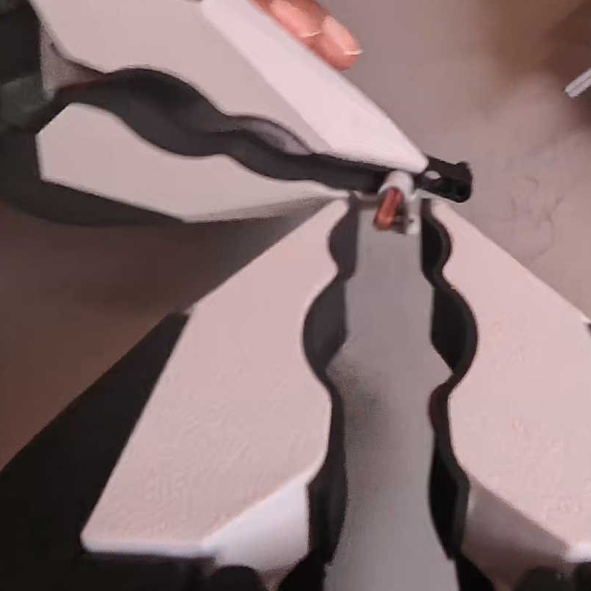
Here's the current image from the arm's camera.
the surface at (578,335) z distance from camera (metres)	0.09
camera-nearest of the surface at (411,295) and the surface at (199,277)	surface at (411,295)
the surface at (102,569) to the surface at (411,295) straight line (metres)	0.15
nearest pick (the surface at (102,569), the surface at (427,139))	surface at (102,569)
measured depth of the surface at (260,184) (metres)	0.16
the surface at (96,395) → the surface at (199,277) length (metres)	0.16
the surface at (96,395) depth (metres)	0.09
